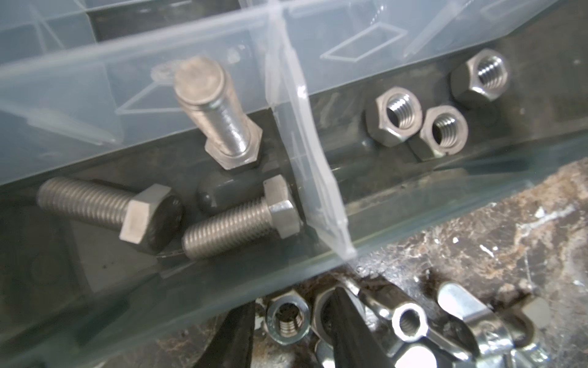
- What's the front-to-back distance from the spot at pixel (161,67) to the spot at pixel (65,22), relative to the camera? A rough figure will do.
- I'd say 4cm.
- how far away is the silver nut @ (288,320) from the spot at pixel (65,22)
A rough figure will do.
- 17cm or so.
- Range to the spot at pixel (398,281)? A rough figure will do.
- The camera is 11cm from the spot at pixel (398,281).
